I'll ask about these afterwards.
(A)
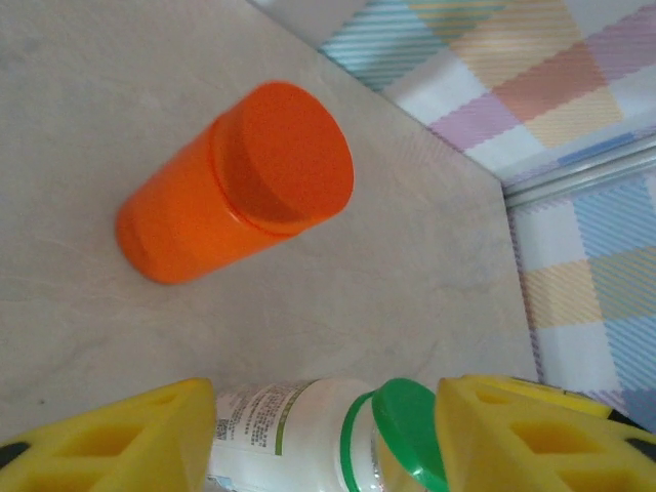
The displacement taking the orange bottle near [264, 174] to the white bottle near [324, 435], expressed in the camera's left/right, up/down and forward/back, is 18 millimeters right, 88 millimeters down and 20 millimeters forward.
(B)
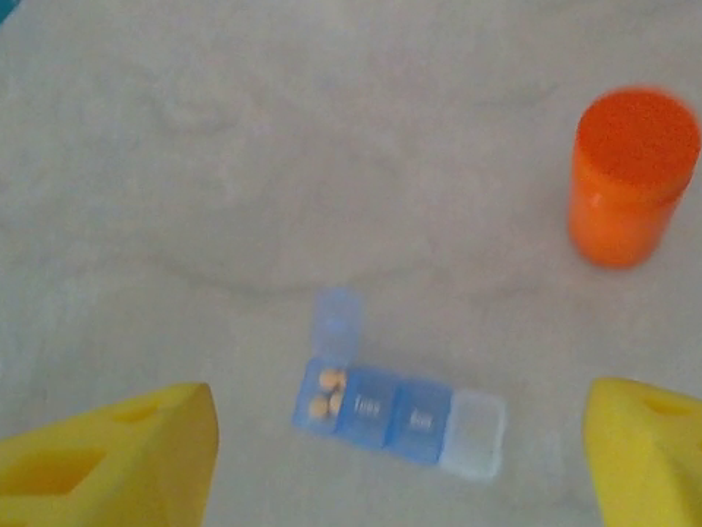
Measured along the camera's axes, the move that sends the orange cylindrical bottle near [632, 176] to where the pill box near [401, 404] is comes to 94 millimeters left, 120 millimeters down and 69 millimeters forward.
